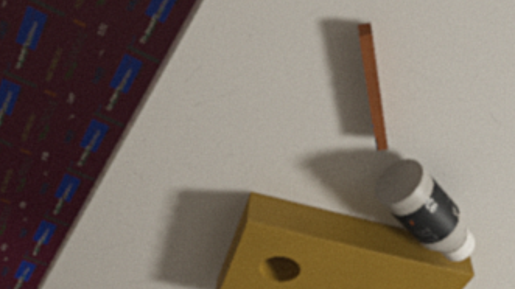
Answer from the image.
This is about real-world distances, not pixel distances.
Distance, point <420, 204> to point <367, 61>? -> 12.3 cm
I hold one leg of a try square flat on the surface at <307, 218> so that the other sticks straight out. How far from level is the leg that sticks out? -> 0 deg
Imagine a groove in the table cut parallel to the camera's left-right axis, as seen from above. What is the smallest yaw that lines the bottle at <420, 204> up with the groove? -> 49 deg
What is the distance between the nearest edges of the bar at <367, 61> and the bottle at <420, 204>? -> 2.8 cm
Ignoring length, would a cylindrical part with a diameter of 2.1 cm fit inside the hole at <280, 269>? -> yes
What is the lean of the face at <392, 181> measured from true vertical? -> 0 deg
